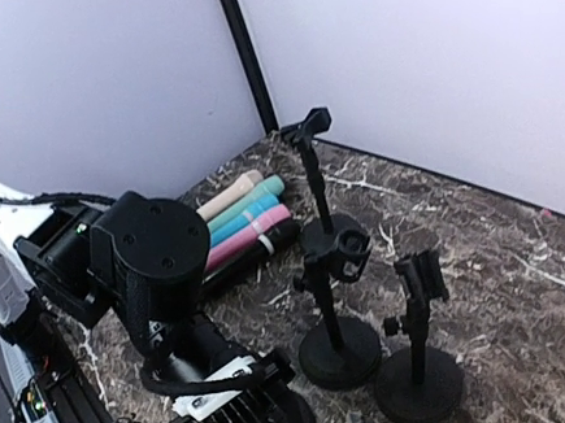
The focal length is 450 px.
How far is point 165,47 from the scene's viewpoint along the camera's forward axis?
928 millimetres

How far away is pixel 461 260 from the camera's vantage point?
0.653 meters

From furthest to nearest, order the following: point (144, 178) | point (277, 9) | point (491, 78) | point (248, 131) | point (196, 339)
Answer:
point (248, 131), point (144, 178), point (277, 9), point (491, 78), point (196, 339)

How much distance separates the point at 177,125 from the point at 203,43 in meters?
0.206

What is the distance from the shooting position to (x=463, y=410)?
469 millimetres

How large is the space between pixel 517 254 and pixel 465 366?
21.4 cm

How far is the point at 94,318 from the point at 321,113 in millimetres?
446

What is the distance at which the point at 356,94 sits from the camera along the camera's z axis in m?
0.905

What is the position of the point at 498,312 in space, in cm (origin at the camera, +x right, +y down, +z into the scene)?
(30.2, 13.8, 56.1)

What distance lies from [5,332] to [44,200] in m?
0.422

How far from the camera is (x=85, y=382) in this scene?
0.634 meters

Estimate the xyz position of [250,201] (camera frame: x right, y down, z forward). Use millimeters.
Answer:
(-62, -19, 854)

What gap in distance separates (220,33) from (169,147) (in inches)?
12.05

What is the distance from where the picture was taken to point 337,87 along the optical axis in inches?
36.86

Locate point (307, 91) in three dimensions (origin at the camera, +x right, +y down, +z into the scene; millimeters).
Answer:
(60, -280, 1018)

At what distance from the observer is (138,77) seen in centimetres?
90.6

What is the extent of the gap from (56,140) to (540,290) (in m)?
0.910

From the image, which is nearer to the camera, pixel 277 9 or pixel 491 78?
pixel 491 78

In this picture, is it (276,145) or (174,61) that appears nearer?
(174,61)

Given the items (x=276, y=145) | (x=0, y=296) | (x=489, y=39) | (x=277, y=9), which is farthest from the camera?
(x=276, y=145)

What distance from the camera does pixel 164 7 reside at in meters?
0.893

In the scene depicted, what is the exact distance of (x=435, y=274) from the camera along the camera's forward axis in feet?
1.192

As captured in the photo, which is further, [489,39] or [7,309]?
[489,39]
